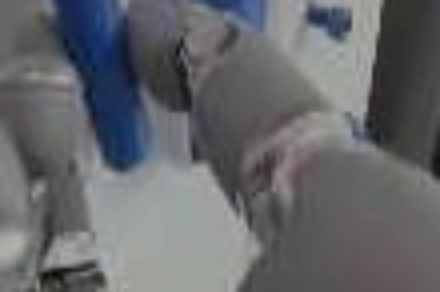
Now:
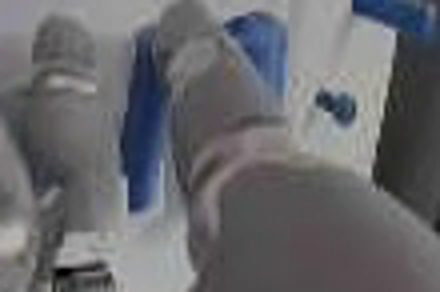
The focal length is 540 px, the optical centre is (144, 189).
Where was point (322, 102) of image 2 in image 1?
[313, 17]
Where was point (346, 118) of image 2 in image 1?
[340, 33]
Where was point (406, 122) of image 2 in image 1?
[403, 34]
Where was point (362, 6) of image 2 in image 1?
out of view
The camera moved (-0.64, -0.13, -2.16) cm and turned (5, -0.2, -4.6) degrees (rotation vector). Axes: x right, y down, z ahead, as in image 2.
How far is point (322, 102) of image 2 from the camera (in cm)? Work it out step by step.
Same point in image 1: (313, 17)
Lens distortion: too large to triangulate
Depth ≈ 26.0 cm
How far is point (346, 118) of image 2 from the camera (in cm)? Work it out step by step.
Same point in image 1: (340, 33)
Lens distortion: too large to triangulate
Depth ≈ 25.1 cm
